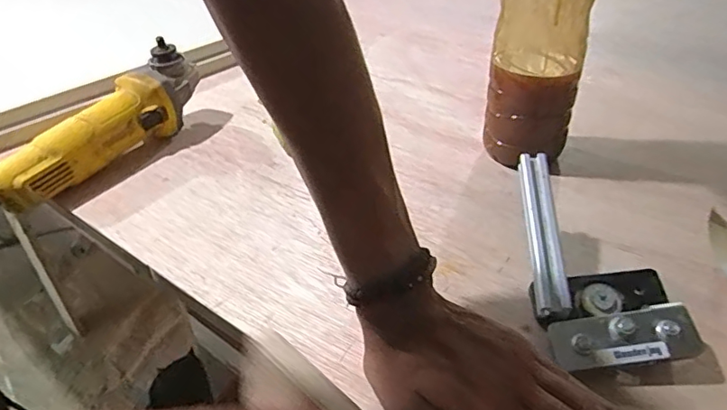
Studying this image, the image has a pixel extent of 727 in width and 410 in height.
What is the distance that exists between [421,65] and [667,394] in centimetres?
60.3

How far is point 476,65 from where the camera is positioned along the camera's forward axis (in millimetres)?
819

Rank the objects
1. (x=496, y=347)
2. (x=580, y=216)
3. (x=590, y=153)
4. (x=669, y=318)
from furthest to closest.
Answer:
(x=590, y=153)
(x=580, y=216)
(x=669, y=318)
(x=496, y=347)

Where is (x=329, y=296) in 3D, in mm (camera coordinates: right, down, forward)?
(-26, 70, 402)

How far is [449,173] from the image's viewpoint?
53.9 centimetres

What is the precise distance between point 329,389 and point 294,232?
219 mm

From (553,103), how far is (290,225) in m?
0.271

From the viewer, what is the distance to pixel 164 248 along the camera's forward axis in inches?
17.87

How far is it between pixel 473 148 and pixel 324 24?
0.356m

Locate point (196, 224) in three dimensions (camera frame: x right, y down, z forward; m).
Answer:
(-0.154, 0.018, 0.482)

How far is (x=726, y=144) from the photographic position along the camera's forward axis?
564 mm

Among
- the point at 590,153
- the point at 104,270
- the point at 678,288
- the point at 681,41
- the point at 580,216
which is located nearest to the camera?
the point at 678,288

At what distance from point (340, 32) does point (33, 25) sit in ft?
6.347

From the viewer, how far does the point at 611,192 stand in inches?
19.86

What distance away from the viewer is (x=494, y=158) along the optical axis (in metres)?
0.557

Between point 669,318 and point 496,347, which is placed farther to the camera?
point 669,318

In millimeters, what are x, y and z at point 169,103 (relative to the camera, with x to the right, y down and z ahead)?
(-219, -115, 590)

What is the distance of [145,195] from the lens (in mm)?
523

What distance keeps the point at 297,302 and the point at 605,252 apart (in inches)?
10.11

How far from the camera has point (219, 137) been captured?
62.4 cm

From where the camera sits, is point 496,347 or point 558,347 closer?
point 496,347

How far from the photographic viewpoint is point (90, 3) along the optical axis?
1.804 meters

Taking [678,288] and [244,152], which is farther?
[244,152]
